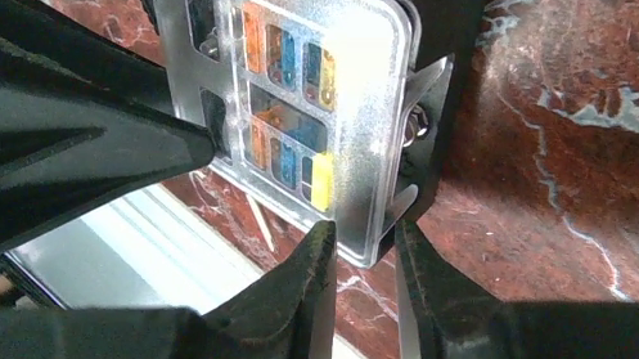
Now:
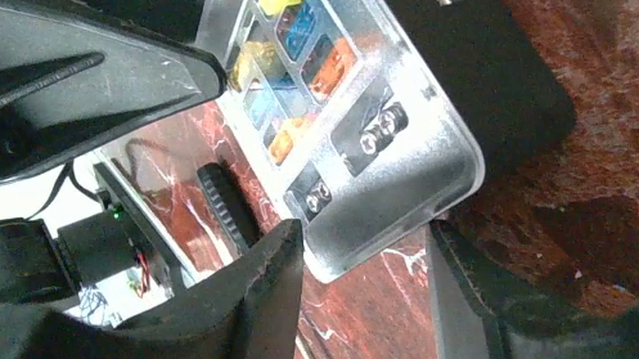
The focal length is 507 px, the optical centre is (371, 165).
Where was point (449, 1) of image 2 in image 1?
moved
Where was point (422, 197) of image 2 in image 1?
moved
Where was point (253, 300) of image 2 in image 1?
on the gripper
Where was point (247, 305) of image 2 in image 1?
on the gripper
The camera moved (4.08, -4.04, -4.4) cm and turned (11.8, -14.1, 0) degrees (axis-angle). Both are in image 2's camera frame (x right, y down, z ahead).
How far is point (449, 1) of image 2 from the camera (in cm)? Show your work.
In image 1: it moved, so can't triangulate
Depth by eye ≈ 10.3 cm
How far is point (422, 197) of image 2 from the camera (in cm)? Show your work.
In image 1: it moved, so can't triangulate
Depth by eye ≈ 10.4 cm
